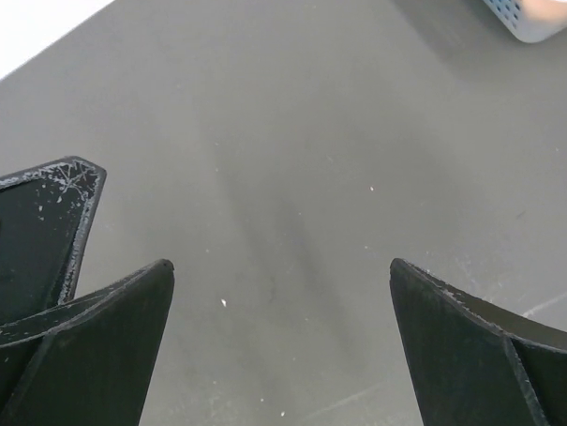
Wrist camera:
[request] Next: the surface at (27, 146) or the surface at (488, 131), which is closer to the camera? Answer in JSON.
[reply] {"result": "surface at (488, 131)"}
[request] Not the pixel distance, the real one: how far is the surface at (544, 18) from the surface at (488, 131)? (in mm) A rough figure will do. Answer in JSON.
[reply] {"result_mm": 87}
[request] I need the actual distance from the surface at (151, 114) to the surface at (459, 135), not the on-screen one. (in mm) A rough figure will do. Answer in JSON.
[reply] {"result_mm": 315}
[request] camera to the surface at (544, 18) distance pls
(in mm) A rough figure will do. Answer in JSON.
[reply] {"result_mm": 263}
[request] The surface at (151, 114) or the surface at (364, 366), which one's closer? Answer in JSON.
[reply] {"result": "surface at (364, 366)"}
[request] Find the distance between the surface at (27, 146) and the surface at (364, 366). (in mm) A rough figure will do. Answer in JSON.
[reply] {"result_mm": 453}
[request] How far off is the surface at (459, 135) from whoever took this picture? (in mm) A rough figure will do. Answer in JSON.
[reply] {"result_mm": 314}
